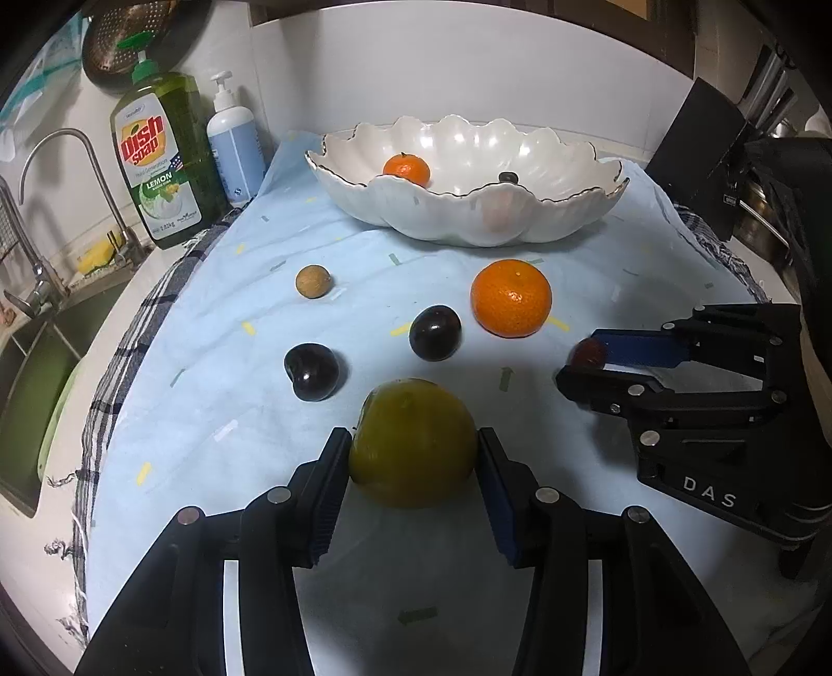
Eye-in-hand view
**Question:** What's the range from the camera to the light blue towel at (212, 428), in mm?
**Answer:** 139 mm

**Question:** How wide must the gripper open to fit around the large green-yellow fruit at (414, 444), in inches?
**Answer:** 1.6 in

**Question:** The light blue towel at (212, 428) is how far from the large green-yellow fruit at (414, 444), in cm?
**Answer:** 11.5 cm

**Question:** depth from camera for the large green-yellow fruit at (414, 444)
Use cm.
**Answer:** 9.3 cm

